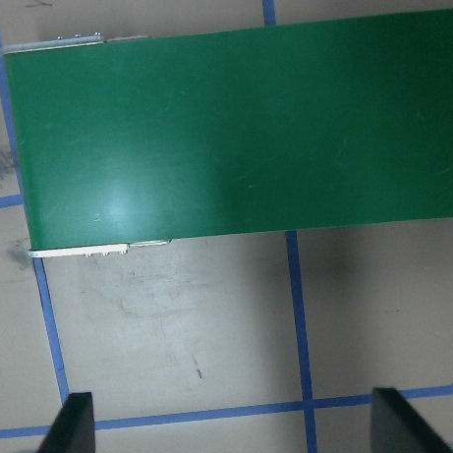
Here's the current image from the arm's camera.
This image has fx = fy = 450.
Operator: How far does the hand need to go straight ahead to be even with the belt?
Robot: roughly 19.6 cm
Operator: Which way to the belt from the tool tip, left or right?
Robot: right
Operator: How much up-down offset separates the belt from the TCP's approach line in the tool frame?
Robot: up: 12.0 cm
